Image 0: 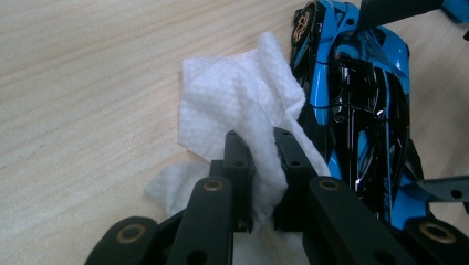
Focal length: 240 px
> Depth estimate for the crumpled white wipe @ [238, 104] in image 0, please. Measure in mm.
97 millimetres.
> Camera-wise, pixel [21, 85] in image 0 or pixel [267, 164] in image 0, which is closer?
Pixel [267, 164] in image 0.
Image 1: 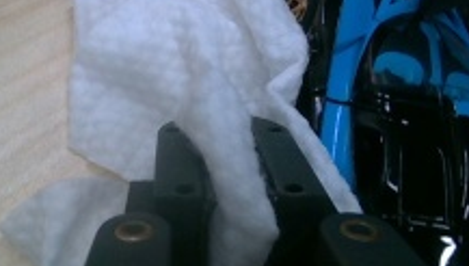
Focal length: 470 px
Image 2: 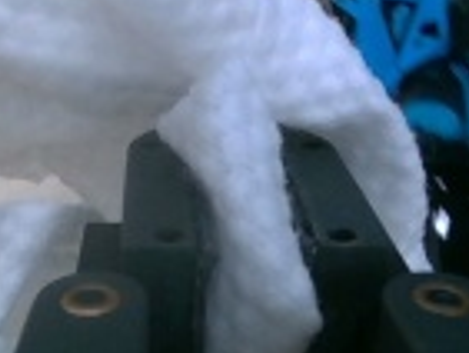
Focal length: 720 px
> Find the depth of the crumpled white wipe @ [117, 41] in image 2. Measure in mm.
95 millimetres.
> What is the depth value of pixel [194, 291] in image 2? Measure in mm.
74 millimetres.
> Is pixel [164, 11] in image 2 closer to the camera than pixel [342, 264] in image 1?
No.
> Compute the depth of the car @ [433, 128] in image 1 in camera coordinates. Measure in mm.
103 millimetres.
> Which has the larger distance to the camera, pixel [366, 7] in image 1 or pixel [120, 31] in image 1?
Pixel [366, 7] in image 1.
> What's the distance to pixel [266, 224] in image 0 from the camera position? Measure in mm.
85 millimetres.
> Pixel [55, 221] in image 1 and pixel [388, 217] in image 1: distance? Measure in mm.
64 millimetres.
